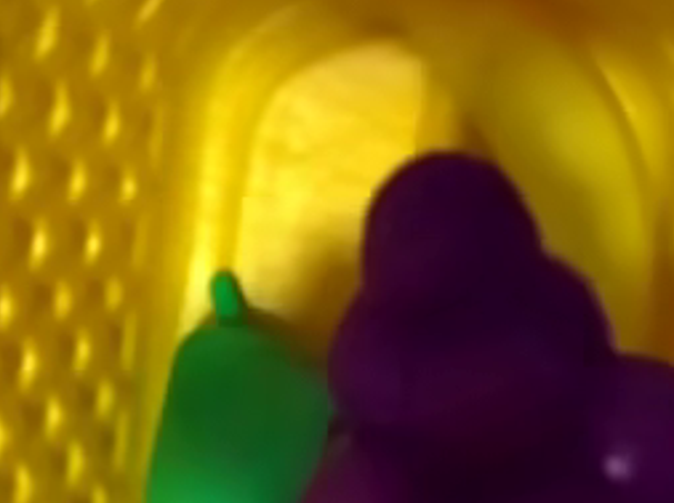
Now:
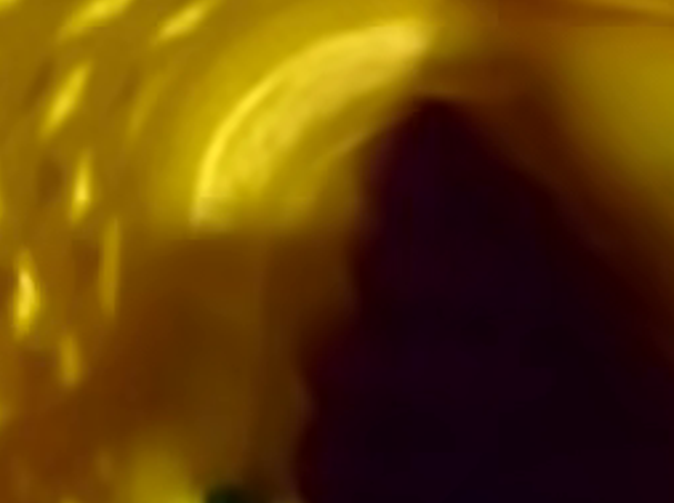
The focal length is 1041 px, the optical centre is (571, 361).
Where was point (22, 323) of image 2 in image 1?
[108, 132]
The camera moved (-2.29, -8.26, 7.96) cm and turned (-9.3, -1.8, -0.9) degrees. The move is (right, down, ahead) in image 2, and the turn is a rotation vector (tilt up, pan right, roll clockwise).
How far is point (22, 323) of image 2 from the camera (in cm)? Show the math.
Match in image 1: (108, 132)
Lens distortion: too large to triangulate
Depth by eye: about 12.7 cm
